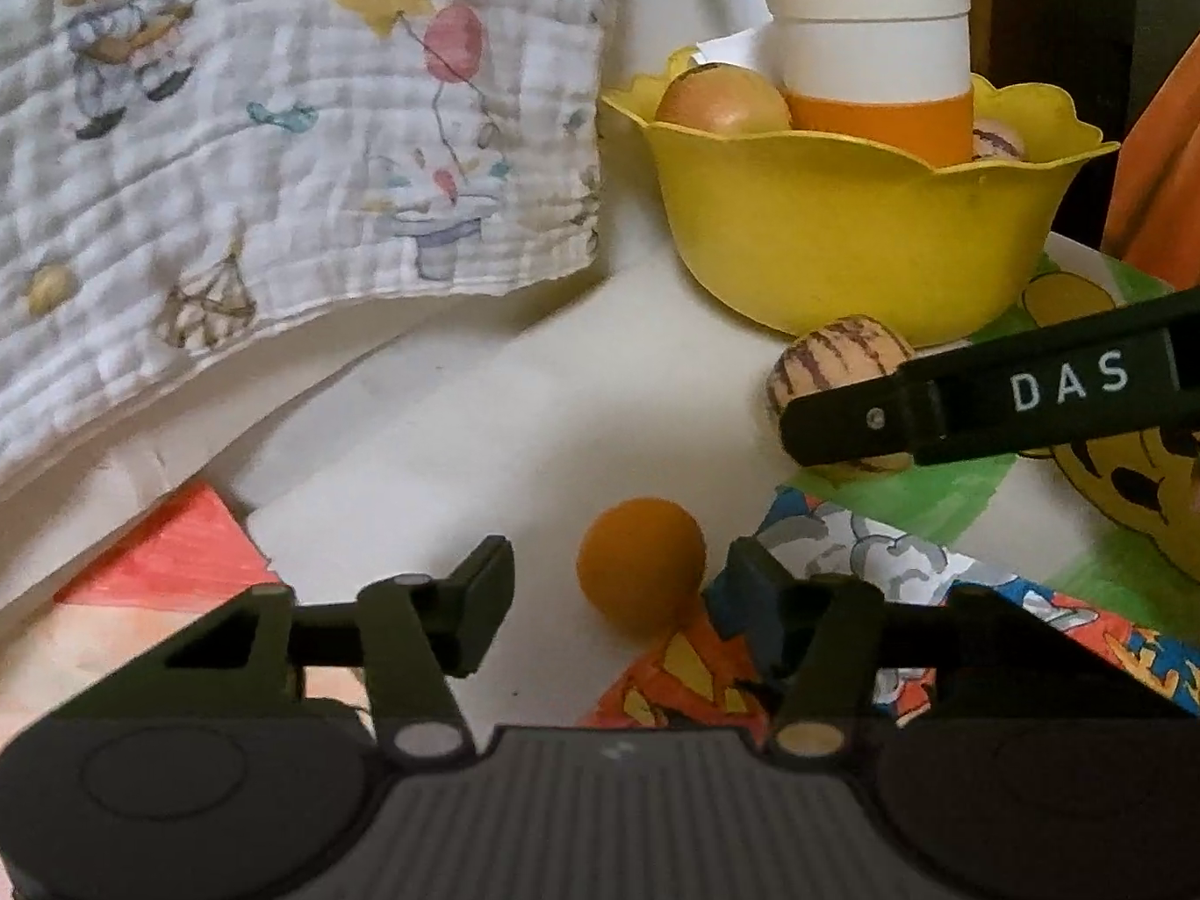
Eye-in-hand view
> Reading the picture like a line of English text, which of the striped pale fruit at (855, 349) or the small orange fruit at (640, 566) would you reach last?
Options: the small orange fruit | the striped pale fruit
the striped pale fruit
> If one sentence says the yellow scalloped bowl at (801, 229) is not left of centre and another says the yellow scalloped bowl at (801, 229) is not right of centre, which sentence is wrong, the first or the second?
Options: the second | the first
the second
